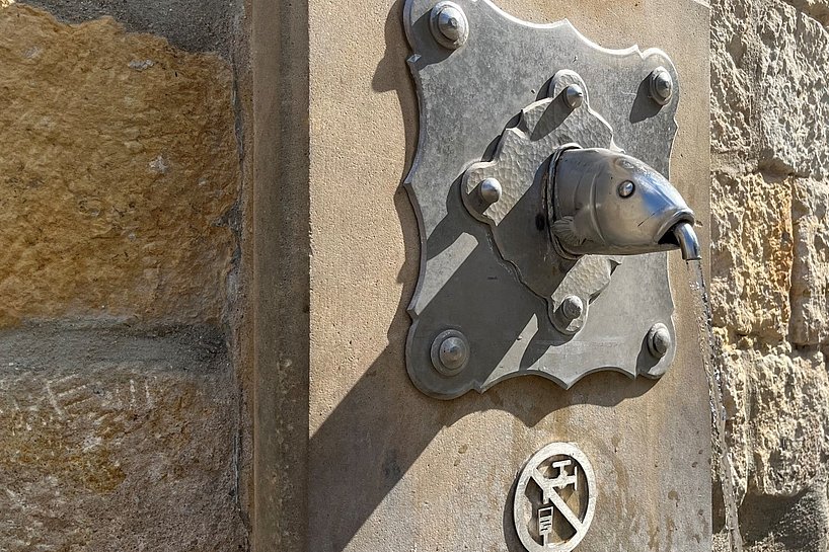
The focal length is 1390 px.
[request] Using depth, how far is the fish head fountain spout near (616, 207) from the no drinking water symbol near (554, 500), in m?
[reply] Close to 0.33 m.
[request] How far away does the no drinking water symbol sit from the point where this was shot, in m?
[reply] Roughly 1.47 m from the viewpoint.
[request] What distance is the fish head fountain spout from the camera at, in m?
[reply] Close to 1.37 m.
